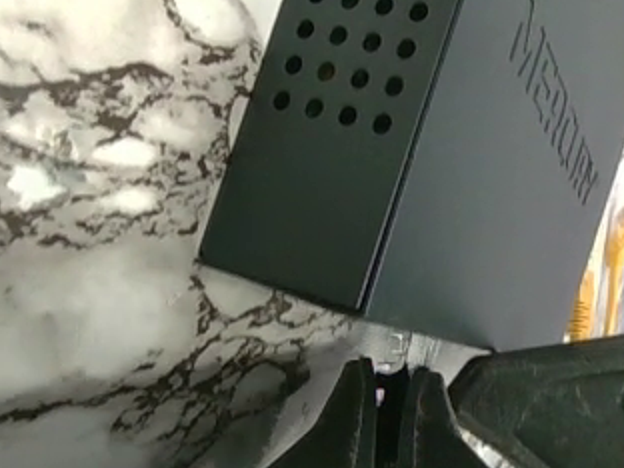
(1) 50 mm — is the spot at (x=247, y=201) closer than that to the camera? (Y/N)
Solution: N
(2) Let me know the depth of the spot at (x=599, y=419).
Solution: Approximately 151 mm
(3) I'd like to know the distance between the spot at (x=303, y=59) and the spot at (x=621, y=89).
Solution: Approximately 115 mm
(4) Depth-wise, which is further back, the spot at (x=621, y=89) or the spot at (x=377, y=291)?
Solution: The spot at (x=621, y=89)
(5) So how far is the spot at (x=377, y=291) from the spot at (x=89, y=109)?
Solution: Approximately 38 mm
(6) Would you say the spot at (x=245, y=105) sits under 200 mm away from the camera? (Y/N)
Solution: Y
